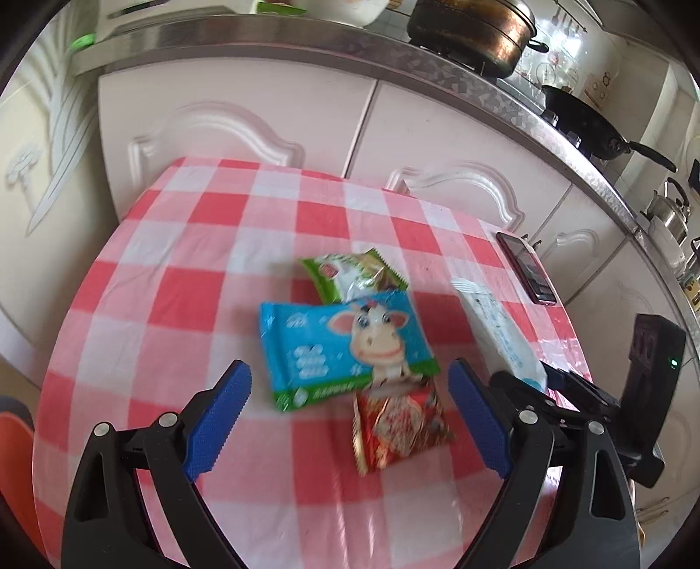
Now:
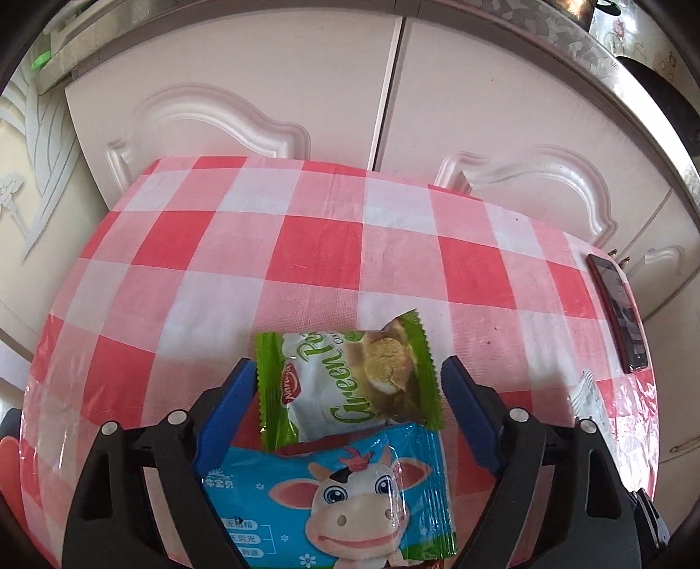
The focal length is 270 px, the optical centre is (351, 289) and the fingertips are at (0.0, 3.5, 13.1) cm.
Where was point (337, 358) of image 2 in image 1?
[349, 259]
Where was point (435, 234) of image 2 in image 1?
[388, 215]
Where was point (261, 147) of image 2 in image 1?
[269, 157]
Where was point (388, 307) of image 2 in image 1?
[367, 247]
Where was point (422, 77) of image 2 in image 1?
[383, 118]
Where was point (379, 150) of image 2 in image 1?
[351, 164]
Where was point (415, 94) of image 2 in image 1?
[377, 129]
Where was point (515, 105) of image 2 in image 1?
[441, 135]
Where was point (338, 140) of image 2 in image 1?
[324, 157]
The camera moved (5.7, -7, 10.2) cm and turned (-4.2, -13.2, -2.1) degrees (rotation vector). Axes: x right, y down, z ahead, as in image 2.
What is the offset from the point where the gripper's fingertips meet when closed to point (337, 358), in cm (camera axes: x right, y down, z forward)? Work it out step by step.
Match in image 1: (349, 259)
Lens distortion: small
Corrected for the turn = (349, 259) rotated by (4.2, 13.2, 2.1) degrees = (414, 239)
Disparity in y = 239 - 358 = -119 px
Pixels from centre = 239 - 289 = -50 px
Depth = (focal length * move down - pixels from centre * move ahead) / disparity = (270 * (-7) - (-50) * 10.2) / (-119) = (-1890 - (-510)) / (-119) = -1380 / (-119) = 11.6 cm
Right of the camera = (x - centre x) * depth / focal length = (337 - 351) * 11.6 / 270 = -0.6 cm
Down from the camera = (y - centre y) * depth / focal length = (358 - 289) * 11.6 / 270 = 3.0 cm
Offset = (right, down, depth) - fingertips = (-0.6, 3.0, 11.6) - (0.0, 3.5, 13.1) = (-0.6, -0.5, -1.5) cm
If I closed now, would that point be between the fingertips? yes
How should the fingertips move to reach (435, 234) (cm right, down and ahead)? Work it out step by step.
Match in image 1: (388, 215)
Lens distortion: small
Corrected for the turn = (388, 215) rotated by (4.2, 13.2, 2.1) degrees = (460, 190)
Disparity in y = 190 - 234 = -44 px
Pixels from centre = 190 - 289 = -99 px
Depth = (focal length * move down - pixels from centre * move ahead) / disparity = (270 * (-7) - (-99) * 10.2) / (-44) = (-1890 - (-1009.8)) / (-44) = -880.2 / (-44) = 20.0 cm
Right of the camera ≈ 6.5 cm
Down from the camera ≈ -4.3 cm
Offset = (right, down, depth) - fingertips = (6.5, -4.3, 20.0) - (0.0, 3.5, 13.1) = (6.5, -7.8, 6.9) cm
If I closed now, would that point be between the fingertips? no
